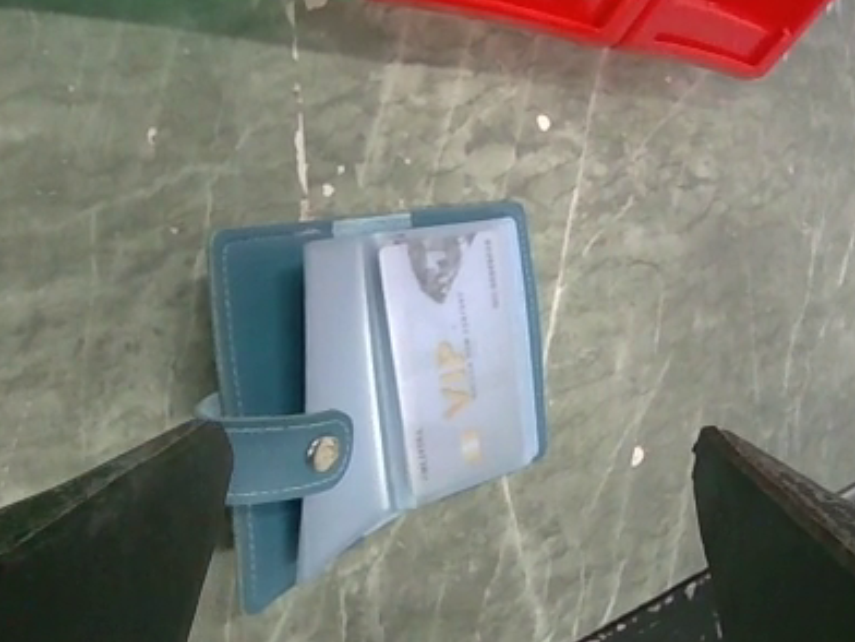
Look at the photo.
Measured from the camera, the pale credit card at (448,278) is 298 millimeters away.
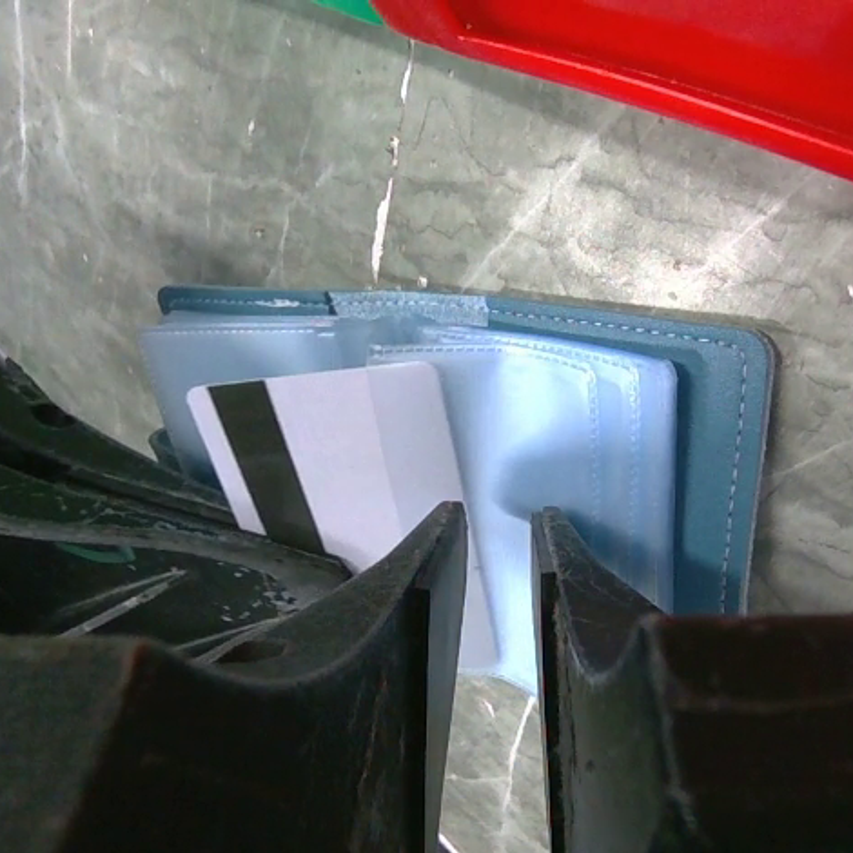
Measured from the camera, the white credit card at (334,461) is 158 millimeters away.
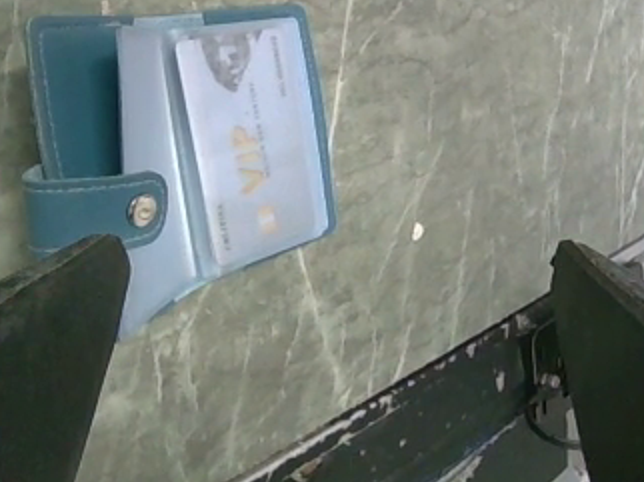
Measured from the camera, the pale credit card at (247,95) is 309 millimeters away.
